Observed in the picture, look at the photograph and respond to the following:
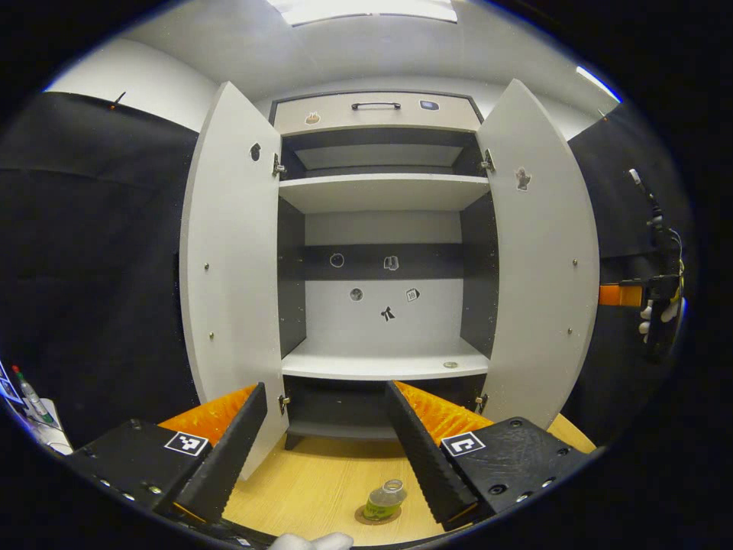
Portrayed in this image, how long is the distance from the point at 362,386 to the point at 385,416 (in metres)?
0.18

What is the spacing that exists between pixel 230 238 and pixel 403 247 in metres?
0.51

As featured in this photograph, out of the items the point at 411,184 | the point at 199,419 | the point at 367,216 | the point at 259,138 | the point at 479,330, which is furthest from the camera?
the point at 367,216

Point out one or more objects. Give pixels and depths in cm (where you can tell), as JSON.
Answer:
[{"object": "small green bottle", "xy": [384, 498]}, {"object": "handle", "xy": [375, 105], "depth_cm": 43.7}, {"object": "cabinet", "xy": [384, 229], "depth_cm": 71.3}]

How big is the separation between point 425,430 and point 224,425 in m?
0.10

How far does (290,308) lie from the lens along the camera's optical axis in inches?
23.21

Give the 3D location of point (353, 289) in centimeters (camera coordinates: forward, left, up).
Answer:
(72.5, 3.9, -4.7)

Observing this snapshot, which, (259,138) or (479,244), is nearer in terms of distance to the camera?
(259,138)

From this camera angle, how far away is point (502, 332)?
43.1 cm

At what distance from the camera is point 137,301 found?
56.5 centimetres

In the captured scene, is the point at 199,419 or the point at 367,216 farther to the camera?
the point at 367,216

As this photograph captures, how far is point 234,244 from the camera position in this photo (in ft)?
1.06

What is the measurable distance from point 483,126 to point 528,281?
37.4cm

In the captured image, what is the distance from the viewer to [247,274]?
359mm

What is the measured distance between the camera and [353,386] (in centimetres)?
72.3

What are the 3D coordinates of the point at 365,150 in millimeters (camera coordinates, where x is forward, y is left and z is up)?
(569, -7, 368)

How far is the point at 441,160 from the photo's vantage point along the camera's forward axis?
2.067ft

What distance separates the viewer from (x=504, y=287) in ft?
1.44
